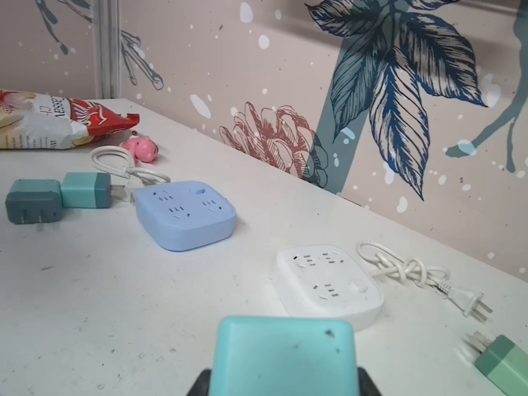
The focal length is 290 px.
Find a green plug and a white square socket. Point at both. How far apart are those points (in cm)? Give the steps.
Green plug: pixel (506, 365), depth ≈ 26.6 cm
White square socket: pixel (323, 286), depth ≈ 28.5 cm
Gap across the image ≈ 17.5 cm
Depth gap = 28.5 − 26.6 = 1.9 cm
Straight-line distance = √(gap across the image² + depth gap²) = √(17.5² + 1.9²) = 17.6 cm
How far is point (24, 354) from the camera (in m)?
0.197
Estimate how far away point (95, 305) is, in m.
0.241
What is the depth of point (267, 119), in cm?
61.4
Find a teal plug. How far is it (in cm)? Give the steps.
Location: (85, 188)
Edges: (85, 172), (85, 208)
Size in the image = 208 − 172 = 36 px
True size ≈ 4.1 cm
Depth = focal length × true size / size in the image = 290 × 4.1 / 36 = 33.0 cm
